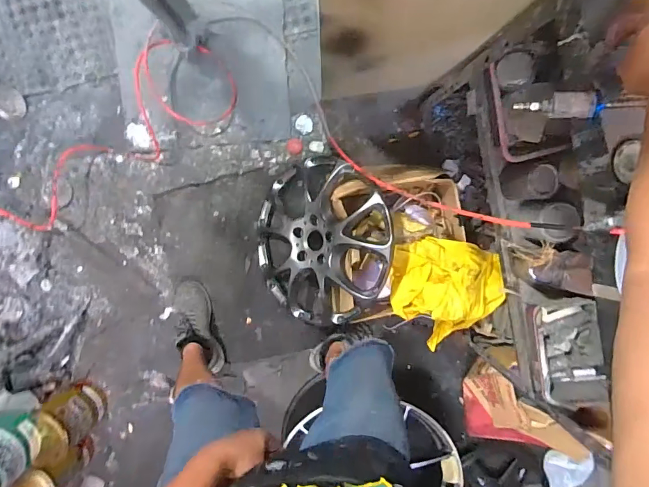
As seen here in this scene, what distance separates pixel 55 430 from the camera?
119.1 centimetres

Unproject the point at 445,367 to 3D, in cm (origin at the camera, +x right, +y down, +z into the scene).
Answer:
(41.2, 42.3, 140.0)

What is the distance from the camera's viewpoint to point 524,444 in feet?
4.50

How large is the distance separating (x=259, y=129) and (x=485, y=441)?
1292 millimetres

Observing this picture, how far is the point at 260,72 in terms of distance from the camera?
1267 mm

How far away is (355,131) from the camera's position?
132.7cm

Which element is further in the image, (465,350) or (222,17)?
(465,350)

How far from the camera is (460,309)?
1130mm

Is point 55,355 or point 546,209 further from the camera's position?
point 55,355

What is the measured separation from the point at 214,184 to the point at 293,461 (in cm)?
94.3

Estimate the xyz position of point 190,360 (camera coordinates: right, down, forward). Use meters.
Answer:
(-0.378, 0.332, 1.166)

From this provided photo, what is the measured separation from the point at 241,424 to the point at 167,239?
0.70m

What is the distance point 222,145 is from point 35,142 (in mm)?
614

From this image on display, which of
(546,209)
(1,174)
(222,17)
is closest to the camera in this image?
(546,209)

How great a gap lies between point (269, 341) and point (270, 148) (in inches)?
25.05

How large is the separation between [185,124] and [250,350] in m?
0.76

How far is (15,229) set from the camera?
133.0 cm

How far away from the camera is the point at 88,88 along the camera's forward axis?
1.29 meters

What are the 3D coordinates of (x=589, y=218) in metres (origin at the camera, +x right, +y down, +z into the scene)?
(0.407, -0.039, 0.631)

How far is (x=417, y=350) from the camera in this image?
4.584 ft

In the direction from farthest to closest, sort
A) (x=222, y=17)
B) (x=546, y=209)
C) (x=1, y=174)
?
1. (x=1, y=174)
2. (x=222, y=17)
3. (x=546, y=209)

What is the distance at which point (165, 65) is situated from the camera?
1246mm
